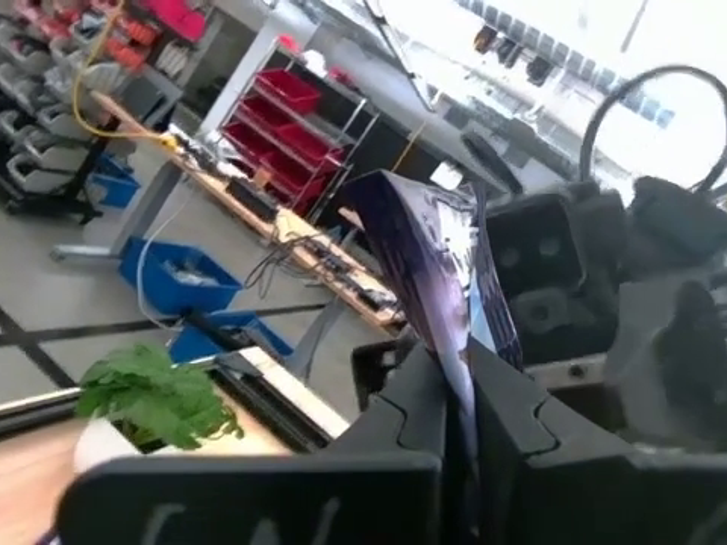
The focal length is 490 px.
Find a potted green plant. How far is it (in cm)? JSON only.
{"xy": [153, 409], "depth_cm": 41.1}
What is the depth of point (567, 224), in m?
0.217
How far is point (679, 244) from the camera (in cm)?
24.9
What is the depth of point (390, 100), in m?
5.059
